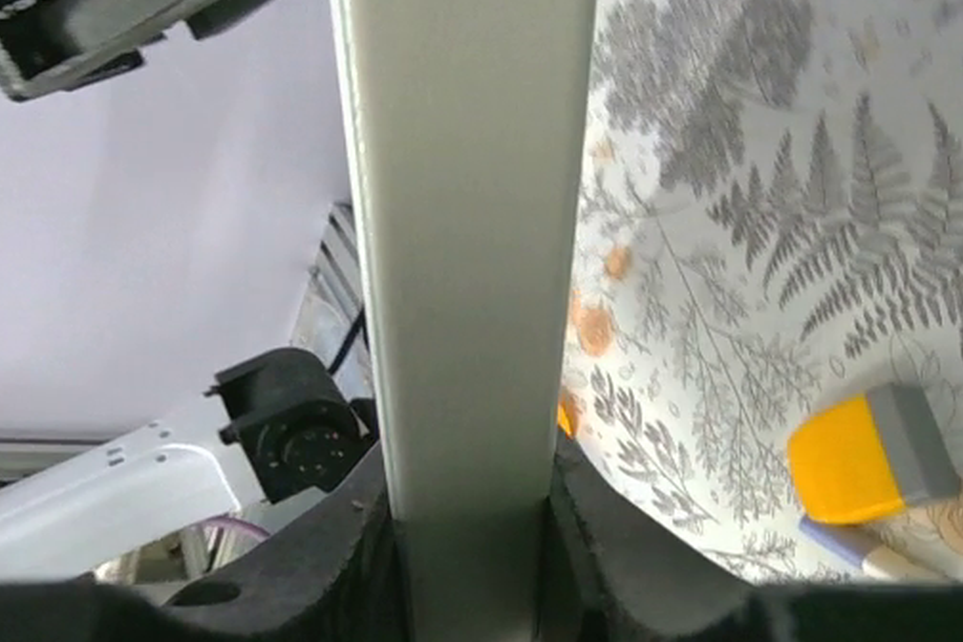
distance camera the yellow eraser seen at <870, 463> roughly 0.291 m
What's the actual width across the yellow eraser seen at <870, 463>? roughly 0.055 m
